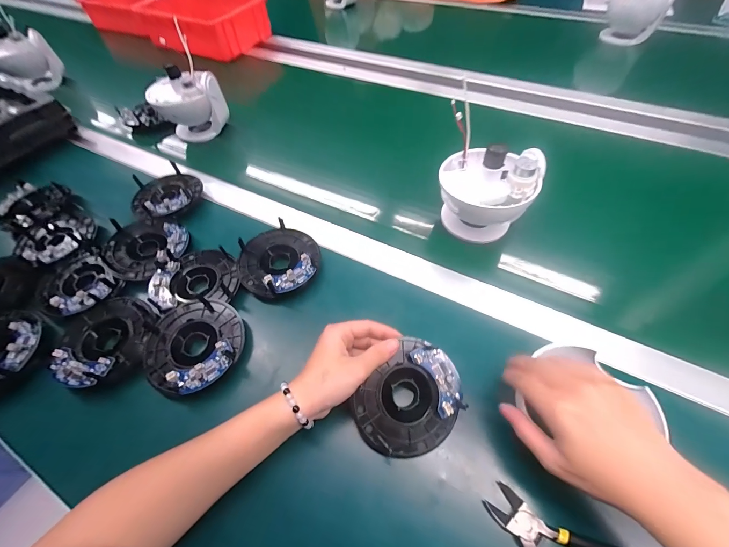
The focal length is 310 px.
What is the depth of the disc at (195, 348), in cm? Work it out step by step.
Endpoints: (145, 348), (243, 348)
Physical size ≈ 10.6 cm
Size in the image = 243 − 145 = 98 px
Depth = focal length × physical size ÷ size in the image = 310 × 10.6 ÷ 98 = 33.5 cm
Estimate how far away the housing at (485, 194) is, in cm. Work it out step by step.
Endpoints: (438, 173), (545, 173)
Physical size ≈ 14.0 cm
Size in the image = 545 − 438 = 107 px
Depth = focal length × physical size ÷ size in the image = 310 × 14.0 ÷ 107 = 40.6 cm
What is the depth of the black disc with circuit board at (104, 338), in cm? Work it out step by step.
Endpoints: (52, 374), (157, 311)
Physical size ≈ 13.6 cm
Size in the image = √((157 − 52)² + (374 − 311)²) = 122 px
Depth = focal length × physical size ÷ size in the image = 310 × 13.6 ÷ 122 = 34.6 cm
